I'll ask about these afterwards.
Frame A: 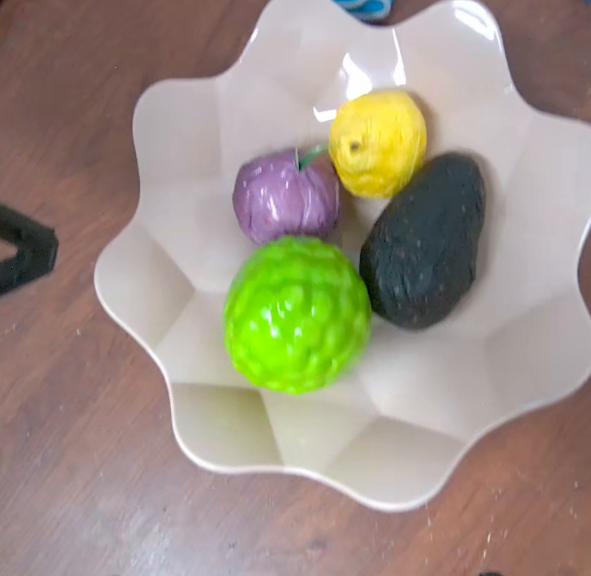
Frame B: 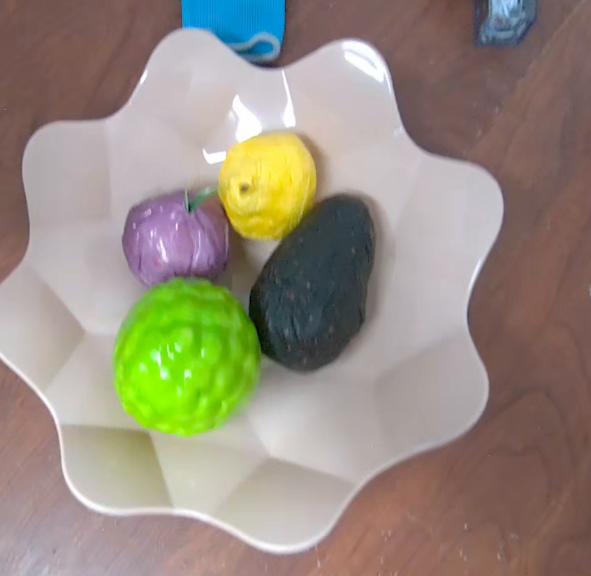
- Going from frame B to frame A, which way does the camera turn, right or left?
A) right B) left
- B)
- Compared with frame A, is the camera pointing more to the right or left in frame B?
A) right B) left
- A)
